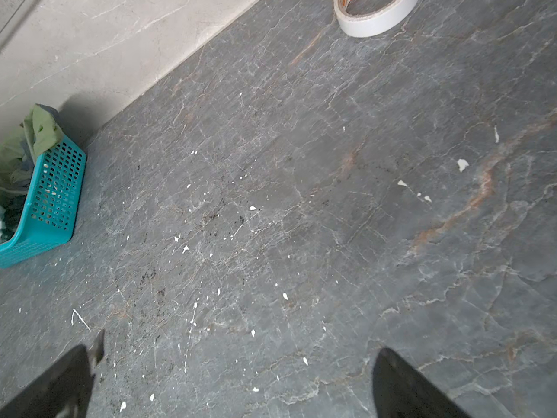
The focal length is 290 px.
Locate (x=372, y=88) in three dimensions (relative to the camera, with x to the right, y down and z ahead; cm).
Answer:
(10.1, -12.5, 33.6)

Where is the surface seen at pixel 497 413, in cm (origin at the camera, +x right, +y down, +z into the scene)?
(14.3, 12.7, 22.6)

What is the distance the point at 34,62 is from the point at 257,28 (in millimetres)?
424

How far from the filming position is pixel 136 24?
0.475m

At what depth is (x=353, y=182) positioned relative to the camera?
0.315m

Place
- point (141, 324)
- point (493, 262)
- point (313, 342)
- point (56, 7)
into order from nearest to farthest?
point (493, 262)
point (313, 342)
point (141, 324)
point (56, 7)

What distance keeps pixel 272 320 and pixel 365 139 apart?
0.202 metres

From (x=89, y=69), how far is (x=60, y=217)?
0.919 feet

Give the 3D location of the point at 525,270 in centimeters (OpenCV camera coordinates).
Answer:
(17.3, 4.0, 24.2)

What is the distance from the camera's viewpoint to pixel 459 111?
0.959 ft

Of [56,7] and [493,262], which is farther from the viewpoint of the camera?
[56,7]

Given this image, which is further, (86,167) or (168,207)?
(86,167)

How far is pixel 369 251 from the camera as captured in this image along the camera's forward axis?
0.288m

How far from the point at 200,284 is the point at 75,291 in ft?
0.920

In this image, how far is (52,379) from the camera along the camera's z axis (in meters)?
0.070

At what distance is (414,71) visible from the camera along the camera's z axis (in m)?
0.322

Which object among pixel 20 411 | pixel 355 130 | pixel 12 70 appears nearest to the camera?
pixel 20 411

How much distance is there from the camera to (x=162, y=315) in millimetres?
369

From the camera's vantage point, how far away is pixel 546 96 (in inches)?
10.59

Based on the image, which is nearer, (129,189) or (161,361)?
(161,361)

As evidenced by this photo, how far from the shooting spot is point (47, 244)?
19.45 inches

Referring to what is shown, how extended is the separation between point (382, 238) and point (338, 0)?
28.1cm

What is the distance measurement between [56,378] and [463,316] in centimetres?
26.5
